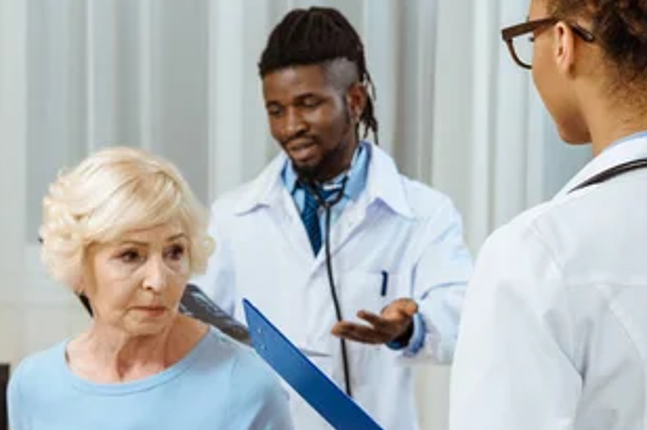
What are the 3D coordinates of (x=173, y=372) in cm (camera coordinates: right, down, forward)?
(-18, 18, 180)

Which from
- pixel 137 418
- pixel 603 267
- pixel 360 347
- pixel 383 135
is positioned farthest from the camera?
pixel 383 135

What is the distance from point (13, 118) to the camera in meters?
3.47

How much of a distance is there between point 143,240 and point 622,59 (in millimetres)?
723

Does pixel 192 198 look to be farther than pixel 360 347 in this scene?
No

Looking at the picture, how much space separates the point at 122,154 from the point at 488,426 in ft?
2.56

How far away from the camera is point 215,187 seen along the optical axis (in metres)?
3.34

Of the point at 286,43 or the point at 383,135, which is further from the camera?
the point at 383,135

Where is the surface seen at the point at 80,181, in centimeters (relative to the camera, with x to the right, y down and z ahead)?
(-29, -4, 182)

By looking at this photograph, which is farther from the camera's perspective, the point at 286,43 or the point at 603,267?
the point at 286,43

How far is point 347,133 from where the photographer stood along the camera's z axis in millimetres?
2664

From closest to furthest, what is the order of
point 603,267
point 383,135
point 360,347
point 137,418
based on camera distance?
point 603,267 → point 137,418 → point 360,347 → point 383,135

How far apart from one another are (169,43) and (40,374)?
1663 millimetres

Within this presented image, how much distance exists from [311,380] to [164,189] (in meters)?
0.52

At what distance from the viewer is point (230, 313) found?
273 centimetres

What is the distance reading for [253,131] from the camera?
3334 mm

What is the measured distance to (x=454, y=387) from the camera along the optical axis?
123 cm

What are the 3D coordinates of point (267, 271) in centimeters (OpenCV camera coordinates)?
(-10, 10, 271)

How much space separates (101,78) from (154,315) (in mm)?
1701

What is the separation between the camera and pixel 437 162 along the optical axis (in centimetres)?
318

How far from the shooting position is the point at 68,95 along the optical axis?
3.46 m

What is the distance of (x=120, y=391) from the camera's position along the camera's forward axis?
5.87 ft

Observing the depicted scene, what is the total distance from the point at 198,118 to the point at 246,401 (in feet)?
5.61
